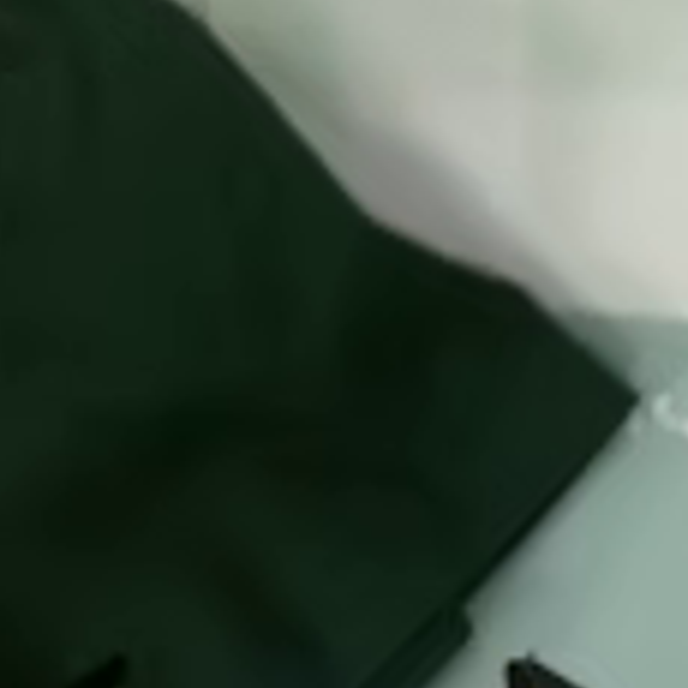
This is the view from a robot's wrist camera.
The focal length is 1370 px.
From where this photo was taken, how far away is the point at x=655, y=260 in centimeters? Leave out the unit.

26

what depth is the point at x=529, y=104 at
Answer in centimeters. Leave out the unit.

27

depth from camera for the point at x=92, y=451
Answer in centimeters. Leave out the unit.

33

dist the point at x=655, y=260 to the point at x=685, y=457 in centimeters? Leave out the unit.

4

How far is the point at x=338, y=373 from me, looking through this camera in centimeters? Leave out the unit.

30

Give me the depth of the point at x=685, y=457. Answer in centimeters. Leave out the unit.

27

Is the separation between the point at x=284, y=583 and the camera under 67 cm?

Yes.

